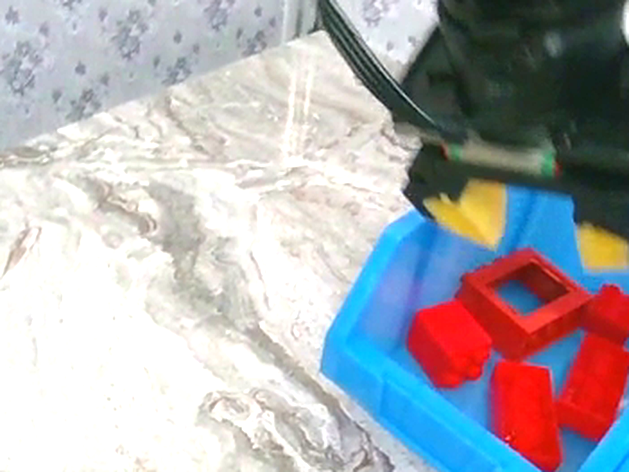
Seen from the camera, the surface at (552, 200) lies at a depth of 49.5 centimetres.
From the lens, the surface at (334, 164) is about 60.2 centimetres away.
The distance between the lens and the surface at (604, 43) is 22.1 centimetres.
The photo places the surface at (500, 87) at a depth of 23.2 centimetres.
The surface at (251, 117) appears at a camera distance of 64.4 centimetres.
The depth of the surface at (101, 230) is 50.3 centimetres.
